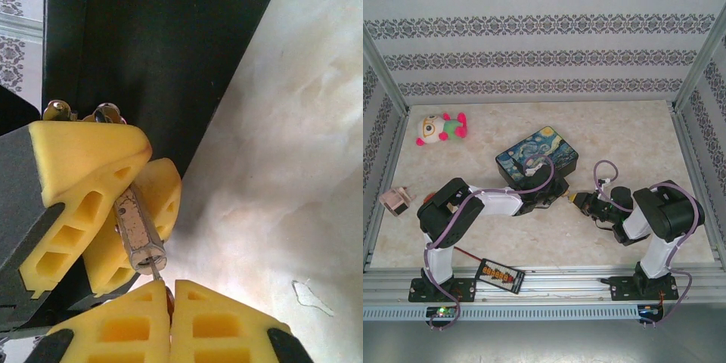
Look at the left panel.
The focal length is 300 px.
- farther from camera (the key at (170, 299) vs the dark tin box at (144, 61)): The dark tin box
- true distance the small brass padlock at (136, 228) to the key at (170, 299): 2.9 cm
- the small brass padlock at (136, 228) distance from lens: 9.9 cm
- camera range to point (198, 182): 17.4 cm
- range to point (313, 32): 10.2 cm
